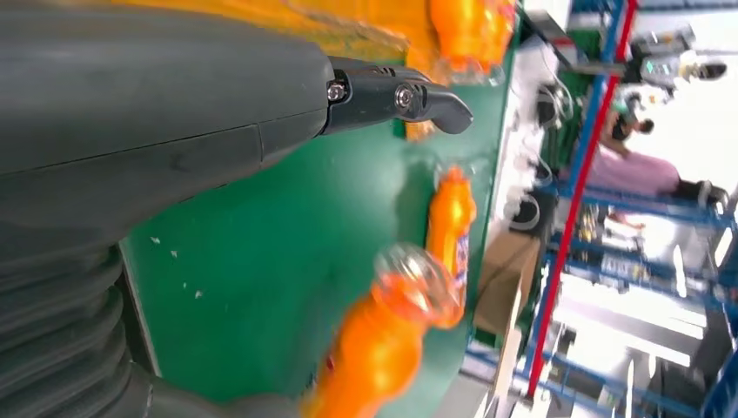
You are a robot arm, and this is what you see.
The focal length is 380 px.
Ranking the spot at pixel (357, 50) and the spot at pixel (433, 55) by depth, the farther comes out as the spot at pixel (433, 55).
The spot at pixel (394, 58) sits 41 centimeters from the camera.
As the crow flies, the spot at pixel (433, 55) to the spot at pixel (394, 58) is 8 centimeters.
